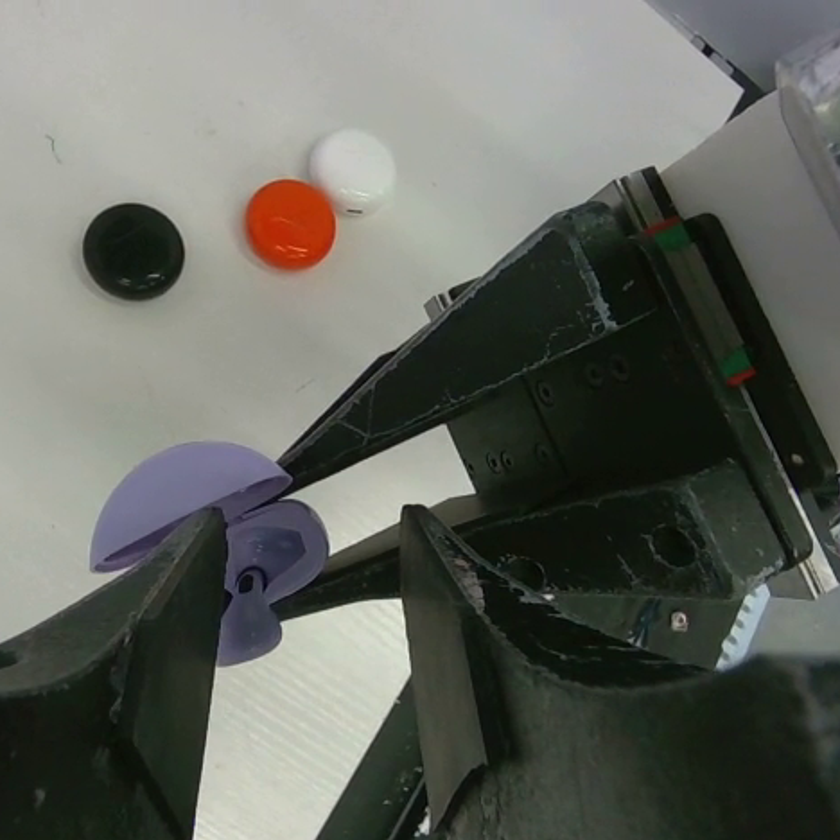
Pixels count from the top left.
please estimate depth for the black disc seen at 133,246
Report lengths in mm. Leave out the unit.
340

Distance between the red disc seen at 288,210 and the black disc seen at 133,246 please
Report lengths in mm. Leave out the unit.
81

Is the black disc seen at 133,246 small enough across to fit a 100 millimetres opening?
yes

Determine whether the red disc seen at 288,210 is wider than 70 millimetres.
no

